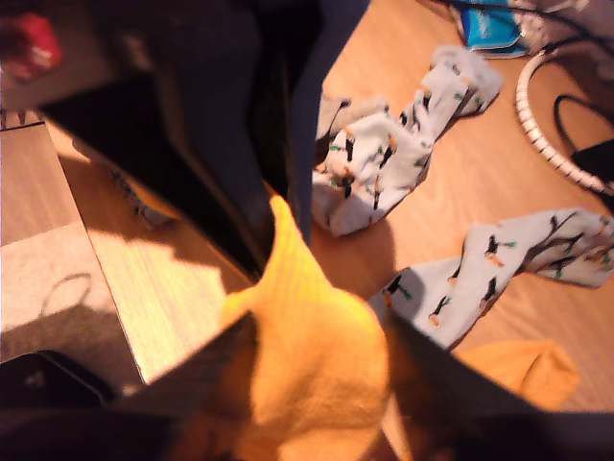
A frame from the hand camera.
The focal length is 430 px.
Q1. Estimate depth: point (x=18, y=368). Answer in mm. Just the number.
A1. 798

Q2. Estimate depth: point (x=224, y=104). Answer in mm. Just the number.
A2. 91

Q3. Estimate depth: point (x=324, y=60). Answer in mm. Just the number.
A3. 115

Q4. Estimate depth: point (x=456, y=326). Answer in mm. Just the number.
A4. 299

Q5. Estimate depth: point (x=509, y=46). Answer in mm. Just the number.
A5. 501

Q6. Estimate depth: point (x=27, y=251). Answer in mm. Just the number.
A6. 1016

